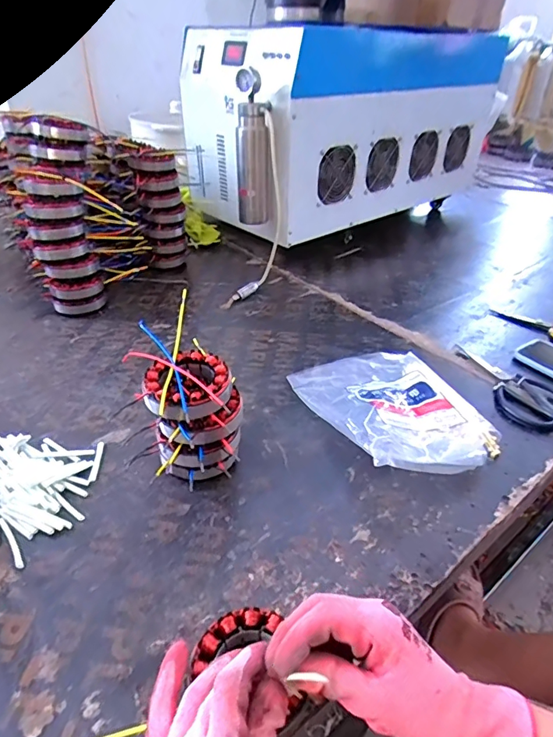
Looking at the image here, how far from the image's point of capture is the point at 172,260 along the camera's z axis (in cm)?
96.7

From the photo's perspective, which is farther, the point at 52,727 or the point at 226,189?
the point at 226,189

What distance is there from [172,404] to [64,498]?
6.38 inches

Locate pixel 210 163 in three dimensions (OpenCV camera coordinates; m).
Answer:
(-0.151, -0.467, 1.049)

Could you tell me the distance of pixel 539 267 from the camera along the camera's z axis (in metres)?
1.032

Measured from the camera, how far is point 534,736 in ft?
0.882

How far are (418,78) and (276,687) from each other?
1.220 meters

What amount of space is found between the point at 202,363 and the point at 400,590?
28.9 cm

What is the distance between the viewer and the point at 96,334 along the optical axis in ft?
2.490

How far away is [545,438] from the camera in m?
0.576

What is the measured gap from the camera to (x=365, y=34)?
975mm

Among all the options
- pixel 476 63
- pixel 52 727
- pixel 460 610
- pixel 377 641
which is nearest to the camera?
pixel 377 641

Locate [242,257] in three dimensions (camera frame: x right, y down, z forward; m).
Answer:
(-0.077, -0.251, 1.039)

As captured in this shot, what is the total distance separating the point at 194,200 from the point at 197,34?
337mm

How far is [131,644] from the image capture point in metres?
0.369

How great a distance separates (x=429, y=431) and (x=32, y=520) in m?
0.438

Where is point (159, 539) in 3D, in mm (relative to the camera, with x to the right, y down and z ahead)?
(-115, 167, 449)

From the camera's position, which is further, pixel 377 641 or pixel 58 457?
pixel 58 457

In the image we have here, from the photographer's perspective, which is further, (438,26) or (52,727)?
(438,26)

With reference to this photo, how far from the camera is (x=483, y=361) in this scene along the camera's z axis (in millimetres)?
706

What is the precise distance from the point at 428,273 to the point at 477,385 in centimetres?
42.8

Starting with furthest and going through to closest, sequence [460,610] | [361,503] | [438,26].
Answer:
1. [438,26]
2. [460,610]
3. [361,503]

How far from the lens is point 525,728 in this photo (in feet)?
0.892
